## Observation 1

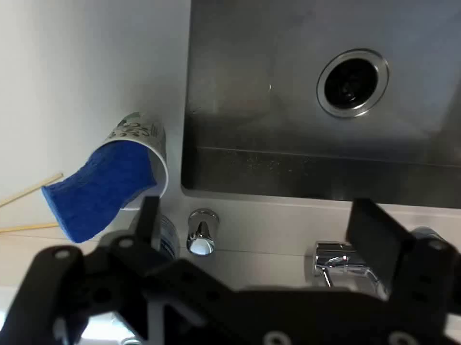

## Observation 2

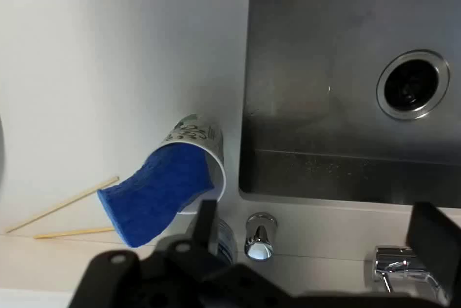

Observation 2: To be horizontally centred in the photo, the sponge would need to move right.
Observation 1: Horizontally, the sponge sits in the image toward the left.
